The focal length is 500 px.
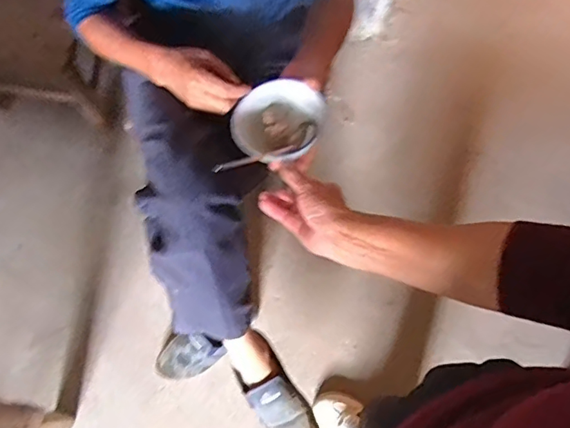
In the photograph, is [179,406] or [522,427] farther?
[179,406]

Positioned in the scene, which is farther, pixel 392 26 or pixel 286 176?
pixel 392 26

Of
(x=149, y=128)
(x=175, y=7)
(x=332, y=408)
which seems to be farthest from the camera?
(x=332, y=408)

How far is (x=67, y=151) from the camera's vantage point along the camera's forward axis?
4.549ft

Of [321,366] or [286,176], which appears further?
[321,366]

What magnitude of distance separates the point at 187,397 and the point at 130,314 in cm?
25.9

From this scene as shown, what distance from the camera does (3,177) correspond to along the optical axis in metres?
1.360

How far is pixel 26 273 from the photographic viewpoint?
1.261 meters

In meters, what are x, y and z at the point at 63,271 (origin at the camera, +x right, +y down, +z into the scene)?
(-0.562, 0.146, 1.269)

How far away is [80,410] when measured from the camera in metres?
1.148

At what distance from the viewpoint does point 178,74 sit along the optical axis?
73.5cm

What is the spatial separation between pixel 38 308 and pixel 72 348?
0.133 metres

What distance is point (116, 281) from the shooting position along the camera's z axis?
1269 millimetres

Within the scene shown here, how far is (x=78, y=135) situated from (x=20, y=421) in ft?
2.540

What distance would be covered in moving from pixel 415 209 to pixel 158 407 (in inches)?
33.69

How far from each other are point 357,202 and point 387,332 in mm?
419

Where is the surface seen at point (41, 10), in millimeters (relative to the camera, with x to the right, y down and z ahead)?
(-605, -505, 1242)

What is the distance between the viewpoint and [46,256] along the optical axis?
1.289m

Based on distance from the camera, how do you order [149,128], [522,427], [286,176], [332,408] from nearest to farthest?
1. [522,427]
2. [286,176]
3. [149,128]
4. [332,408]

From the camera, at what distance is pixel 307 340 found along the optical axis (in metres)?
1.188

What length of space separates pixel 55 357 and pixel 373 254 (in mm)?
976

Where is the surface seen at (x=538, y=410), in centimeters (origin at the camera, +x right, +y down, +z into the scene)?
(12.6, 9.7, 24.9)

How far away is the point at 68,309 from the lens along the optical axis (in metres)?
1.227
